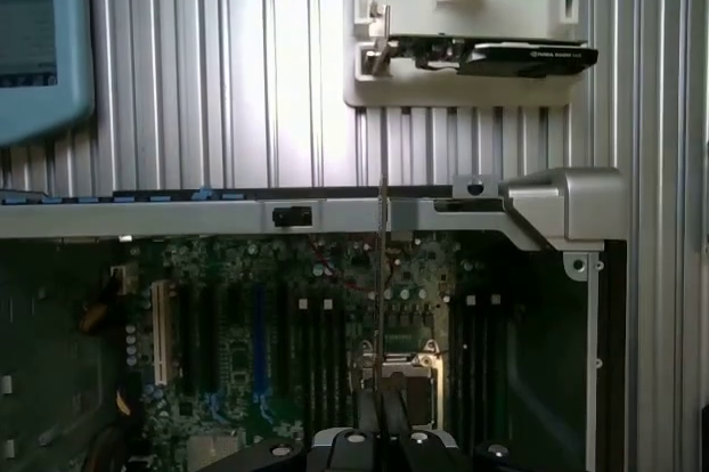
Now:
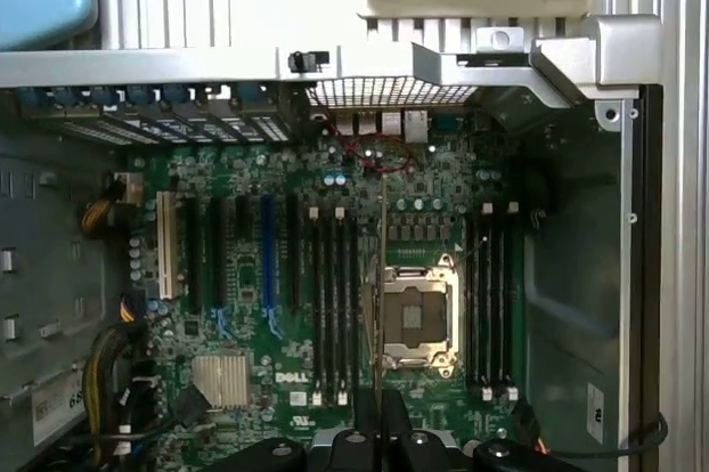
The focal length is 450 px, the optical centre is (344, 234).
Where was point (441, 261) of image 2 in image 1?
[426, 347]
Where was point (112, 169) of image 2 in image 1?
[108, 261]
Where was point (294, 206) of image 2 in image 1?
[285, 294]
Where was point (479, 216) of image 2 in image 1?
[463, 306]
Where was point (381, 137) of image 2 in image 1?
hidden
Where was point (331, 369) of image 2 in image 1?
hidden
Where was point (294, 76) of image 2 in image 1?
[279, 230]
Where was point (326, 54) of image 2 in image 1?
[308, 208]
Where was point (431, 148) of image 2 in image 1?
[417, 241]
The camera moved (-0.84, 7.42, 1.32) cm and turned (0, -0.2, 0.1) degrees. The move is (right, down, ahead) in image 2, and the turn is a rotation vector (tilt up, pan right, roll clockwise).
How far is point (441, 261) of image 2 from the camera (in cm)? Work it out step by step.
Match in image 1: (426, 347)
Lens distortion: small
Corrected for the turn = (426, 347) rotated by (0, 0.2, -0.1) degrees = (428, 347)
Parallax in y = 347 - 261 = 86 px
Pixels from centre = 347 - 234 = 113 px
Depth = (focal length * move down - pixels from centre * move ahead) / parallax = (450 * 7.42 - 113 * 1.32) / 86 = (3339 - 149.16) / 86 = 3189.84 / 86 = 37.1 cm
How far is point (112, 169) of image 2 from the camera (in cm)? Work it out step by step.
Match in image 1: (108, 261)
Lens distortion: small
Corrected for the turn = (108, 261) rotated by (0, 0.2, -0.1) degrees = (110, 261)
Parallax in y = 261 - 169 = 92 px
Pixels from centre = 261 - 234 = 27 px
Depth = (focal length * move down - pixels from centre * move ahead) / parallax = (450 * 7.42 - 27 * 1.32) / 92 = (3339 - 35.64) / 92 = 3303.36 / 92 = 35.9 cm
